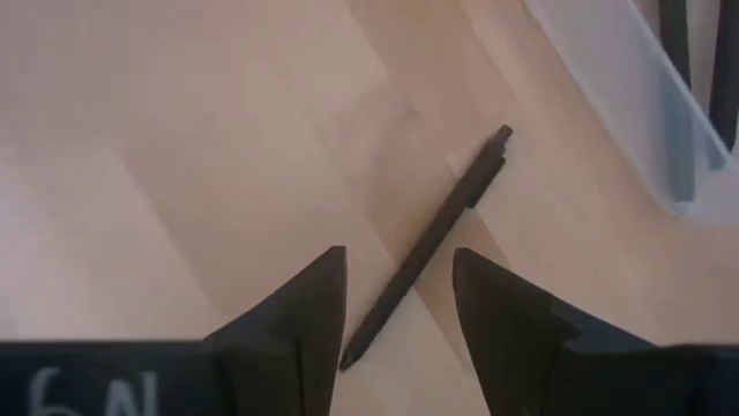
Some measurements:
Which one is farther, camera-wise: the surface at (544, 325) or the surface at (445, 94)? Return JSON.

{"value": "surface at (445, 94)"}

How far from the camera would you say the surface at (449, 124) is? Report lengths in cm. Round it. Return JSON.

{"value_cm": 19}

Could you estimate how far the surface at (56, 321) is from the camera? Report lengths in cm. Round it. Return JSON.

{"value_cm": 20}

